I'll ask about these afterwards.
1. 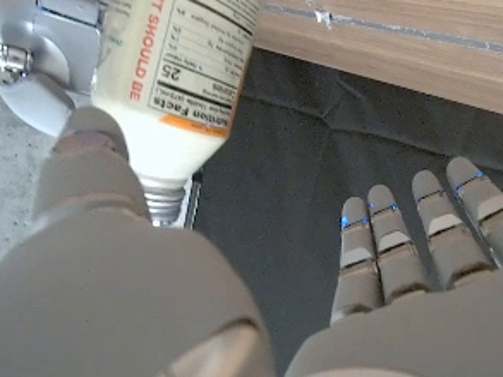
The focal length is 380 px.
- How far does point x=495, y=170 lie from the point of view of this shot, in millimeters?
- Approx. 489 mm.
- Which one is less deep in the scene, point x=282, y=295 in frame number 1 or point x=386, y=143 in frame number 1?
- Point x=386, y=143 in frame number 1.
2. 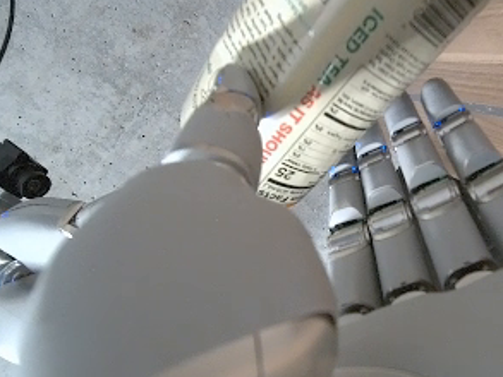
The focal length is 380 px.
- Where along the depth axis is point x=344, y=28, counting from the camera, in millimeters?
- Approx. 111 mm.
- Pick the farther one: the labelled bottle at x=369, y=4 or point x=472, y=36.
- Point x=472, y=36.
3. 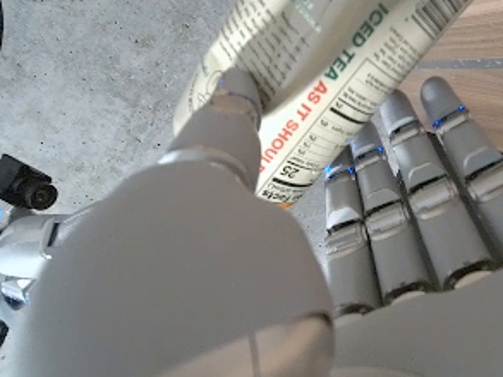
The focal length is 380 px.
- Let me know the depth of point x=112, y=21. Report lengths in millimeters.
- Approx. 827 mm.
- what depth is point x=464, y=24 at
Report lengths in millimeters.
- Approx. 366 mm.
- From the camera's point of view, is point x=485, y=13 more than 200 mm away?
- Yes.
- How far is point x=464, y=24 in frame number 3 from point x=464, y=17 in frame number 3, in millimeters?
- Approx. 12 mm.
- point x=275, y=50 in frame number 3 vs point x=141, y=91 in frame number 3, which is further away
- Point x=141, y=91 in frame number 3.
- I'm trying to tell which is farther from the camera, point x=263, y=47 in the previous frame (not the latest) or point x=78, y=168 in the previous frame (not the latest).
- Point x=78, y=168 in the previous frame (not the latest).
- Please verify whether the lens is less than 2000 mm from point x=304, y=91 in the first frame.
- Yes.
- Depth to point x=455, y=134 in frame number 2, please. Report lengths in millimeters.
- Approx. 115 mm.
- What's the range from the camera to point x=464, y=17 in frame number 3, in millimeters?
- Approx. 356 mm.
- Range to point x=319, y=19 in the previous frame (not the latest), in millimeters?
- Approx. 113 mm.
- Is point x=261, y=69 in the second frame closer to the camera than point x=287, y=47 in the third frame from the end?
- Yes.
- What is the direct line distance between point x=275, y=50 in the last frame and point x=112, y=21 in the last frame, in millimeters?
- Approx. 784 mm.
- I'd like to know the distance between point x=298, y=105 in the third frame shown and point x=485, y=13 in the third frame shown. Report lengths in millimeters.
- Approx. 308 mm.
